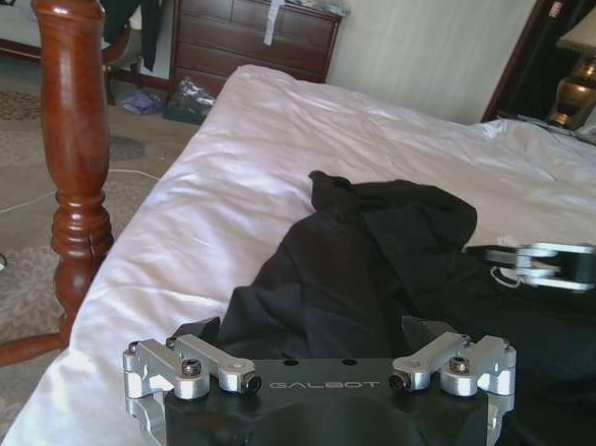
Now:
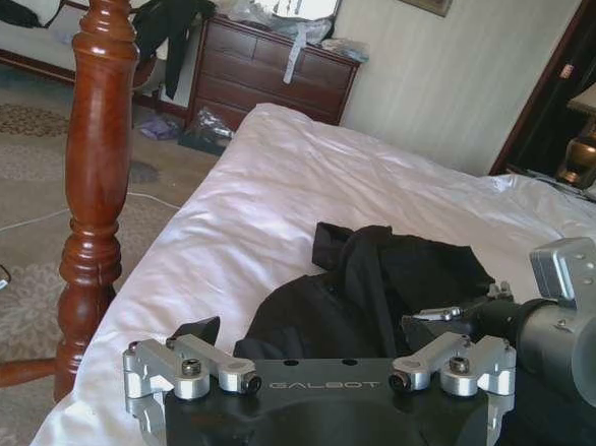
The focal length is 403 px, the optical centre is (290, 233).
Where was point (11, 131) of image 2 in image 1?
out of view
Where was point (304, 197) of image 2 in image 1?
[289, 153]
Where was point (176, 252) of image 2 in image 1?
[162, 212]
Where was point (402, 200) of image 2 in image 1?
[389, 150]
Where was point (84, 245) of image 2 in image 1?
[72, 217]
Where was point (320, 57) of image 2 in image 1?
[300, 14]
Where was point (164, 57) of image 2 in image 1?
[138, 26]
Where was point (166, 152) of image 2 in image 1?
[151, 127]
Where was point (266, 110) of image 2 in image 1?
[247, 71]
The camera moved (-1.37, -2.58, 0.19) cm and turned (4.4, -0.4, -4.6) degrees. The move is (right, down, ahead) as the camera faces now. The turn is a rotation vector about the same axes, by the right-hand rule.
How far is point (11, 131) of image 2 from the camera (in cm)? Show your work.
Same point in image 1: out of view, so can't triangulate
Depth by eye: about 219.8 cm
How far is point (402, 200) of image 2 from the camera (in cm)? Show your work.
Same point in image 1: (389, 150)
Lens distortion: small
With the camera's turn undone = (389, 150) rotated by (-4.4, 0.4, 4.6) degrees = (396, 190)
Parallax in y = 190 - 200 = -10 px
Pixels from centre = 190 - 233 = -43 px
Depth = (focal length * move down - pixels from centre * move ahead) / parallax = (403 * (-2.58) - (-43) * 0.19) / (-10) = (-1039.74 - (-8.17)) / (-10) = -1031.57 / (-10) = 103.2 cm
